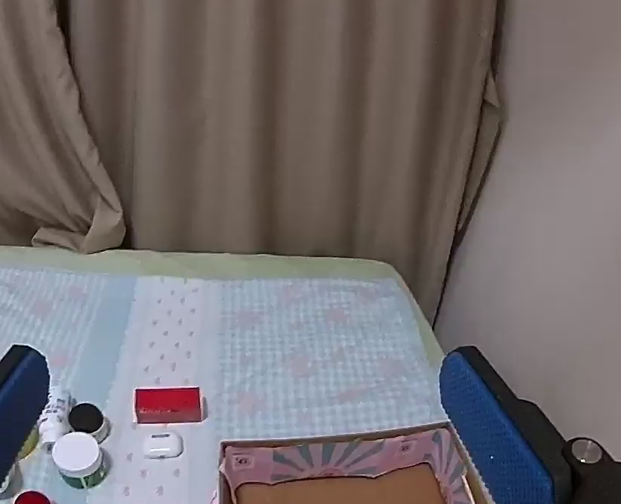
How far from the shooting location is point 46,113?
81.6cm

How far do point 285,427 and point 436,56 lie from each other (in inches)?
29.79

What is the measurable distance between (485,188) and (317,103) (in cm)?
42.0

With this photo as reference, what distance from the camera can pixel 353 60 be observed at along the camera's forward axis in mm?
900

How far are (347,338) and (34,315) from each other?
0.614m

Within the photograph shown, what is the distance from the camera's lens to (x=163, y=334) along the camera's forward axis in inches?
32.09

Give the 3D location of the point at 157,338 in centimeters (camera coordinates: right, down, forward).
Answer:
(-27.5, 16.2, 80.6)

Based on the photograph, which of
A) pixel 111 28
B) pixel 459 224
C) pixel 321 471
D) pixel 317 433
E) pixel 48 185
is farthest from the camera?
pixel 459 224

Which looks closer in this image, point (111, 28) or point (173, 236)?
point (111, 28)

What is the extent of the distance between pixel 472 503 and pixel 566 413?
1.008 ft

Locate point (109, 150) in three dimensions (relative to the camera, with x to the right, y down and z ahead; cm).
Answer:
(-44.1, -22.3, 93.7)

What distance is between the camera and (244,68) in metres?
0.868

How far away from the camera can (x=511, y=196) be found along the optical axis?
34.83 inches

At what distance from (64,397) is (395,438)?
493 mm

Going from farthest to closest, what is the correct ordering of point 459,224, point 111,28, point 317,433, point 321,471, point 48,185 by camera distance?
point 459,224
point 48,185
point 111,28
point 317,433
point 321,471

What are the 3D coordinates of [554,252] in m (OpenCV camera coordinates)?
(0.442, 0.008, 0.756)

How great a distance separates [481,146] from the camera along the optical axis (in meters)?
0.952

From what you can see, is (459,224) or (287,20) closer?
(287,20)

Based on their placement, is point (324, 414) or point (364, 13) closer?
point (324, 414)

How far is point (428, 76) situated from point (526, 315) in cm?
51.6

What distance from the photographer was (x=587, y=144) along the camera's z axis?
645 mm

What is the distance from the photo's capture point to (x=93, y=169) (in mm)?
888

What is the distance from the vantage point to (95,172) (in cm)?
89.3
